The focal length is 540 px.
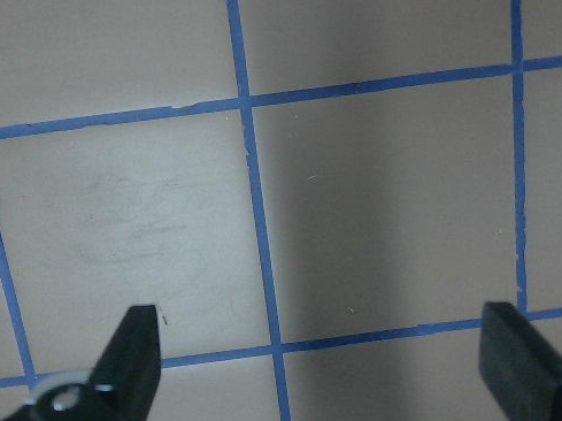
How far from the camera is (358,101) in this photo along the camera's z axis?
0.467 m

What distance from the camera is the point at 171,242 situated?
19.54 inches

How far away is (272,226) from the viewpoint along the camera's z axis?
1.623 feet

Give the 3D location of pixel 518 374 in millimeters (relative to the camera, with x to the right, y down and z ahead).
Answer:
(53, 37, 122)

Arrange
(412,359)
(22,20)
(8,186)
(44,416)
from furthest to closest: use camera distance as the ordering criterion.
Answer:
(412,359) → (8,186) → (22,20) → (44,416)

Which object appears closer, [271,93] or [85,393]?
[85,393]

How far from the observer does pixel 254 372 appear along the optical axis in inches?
21.00

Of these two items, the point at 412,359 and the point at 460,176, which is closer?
the point at 460,176

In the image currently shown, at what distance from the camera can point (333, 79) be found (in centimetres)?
46.1

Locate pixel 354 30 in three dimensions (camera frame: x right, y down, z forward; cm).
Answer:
(6.3, -15.3, 45.1)

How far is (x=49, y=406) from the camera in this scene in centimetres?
9.8

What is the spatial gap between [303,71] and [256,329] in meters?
0.245

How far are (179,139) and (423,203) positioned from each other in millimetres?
227

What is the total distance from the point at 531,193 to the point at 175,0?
0.360m

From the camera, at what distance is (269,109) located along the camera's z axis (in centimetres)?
46.6

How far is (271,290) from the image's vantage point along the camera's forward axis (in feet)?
1.679

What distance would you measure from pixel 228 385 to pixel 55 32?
0.361 meters

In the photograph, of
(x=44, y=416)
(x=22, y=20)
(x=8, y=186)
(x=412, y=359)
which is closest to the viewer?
(x=44, y=416)

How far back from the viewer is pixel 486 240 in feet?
1.655

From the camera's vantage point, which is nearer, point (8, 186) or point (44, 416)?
point (44, 416)

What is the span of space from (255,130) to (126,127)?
11.2cm

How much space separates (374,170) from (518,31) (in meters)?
0.171

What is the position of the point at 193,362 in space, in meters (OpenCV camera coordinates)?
(-0.085, 0.147, 0.529)
